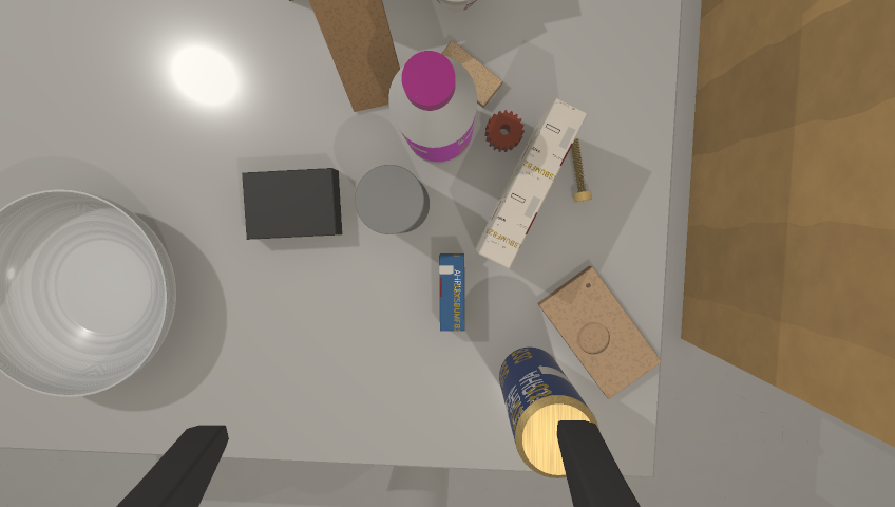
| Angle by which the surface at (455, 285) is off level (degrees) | 0 |
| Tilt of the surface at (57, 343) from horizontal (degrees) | 32 |
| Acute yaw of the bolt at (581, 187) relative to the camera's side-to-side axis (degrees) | 81 |
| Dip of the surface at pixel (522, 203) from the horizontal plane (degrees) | 0 |
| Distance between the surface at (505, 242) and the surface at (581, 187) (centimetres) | 11 |
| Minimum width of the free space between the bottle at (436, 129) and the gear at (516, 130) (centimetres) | 1 |
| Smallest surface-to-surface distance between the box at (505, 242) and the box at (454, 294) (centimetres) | 1 |
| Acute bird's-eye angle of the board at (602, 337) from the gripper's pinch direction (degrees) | 54 |
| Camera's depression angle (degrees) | 87 |
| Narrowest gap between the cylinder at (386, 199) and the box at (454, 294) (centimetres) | 3 |
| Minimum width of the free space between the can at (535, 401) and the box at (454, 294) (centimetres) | 5 |
